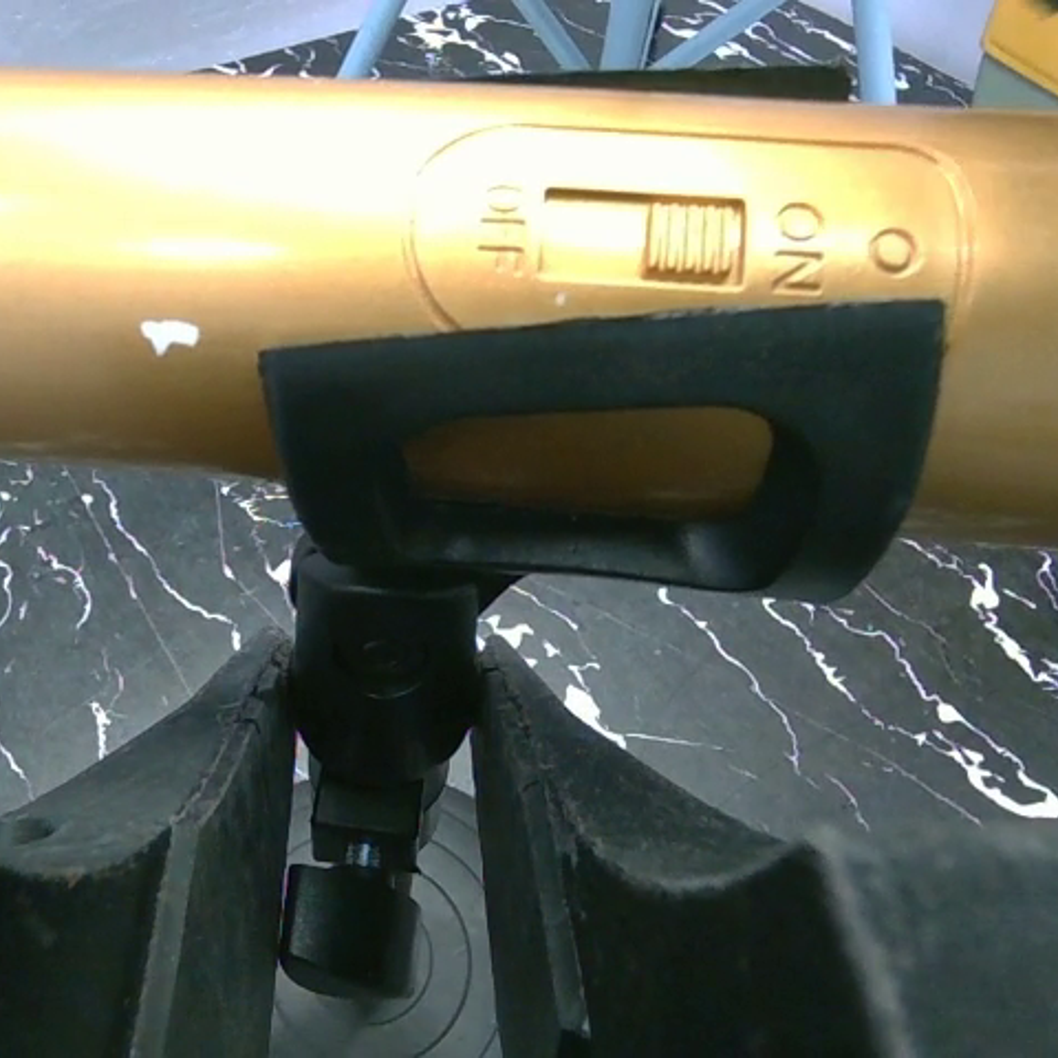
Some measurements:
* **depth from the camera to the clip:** 68 millimetres
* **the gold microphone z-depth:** 65 millimetres
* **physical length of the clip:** 44 millimetres
